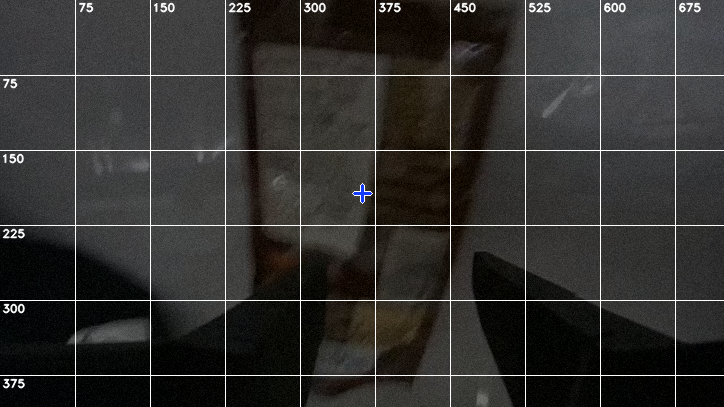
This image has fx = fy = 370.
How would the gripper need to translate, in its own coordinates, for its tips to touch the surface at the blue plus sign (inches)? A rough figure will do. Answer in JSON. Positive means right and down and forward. {"right_in": -1, "down_in": -1, "forward_in": 1}
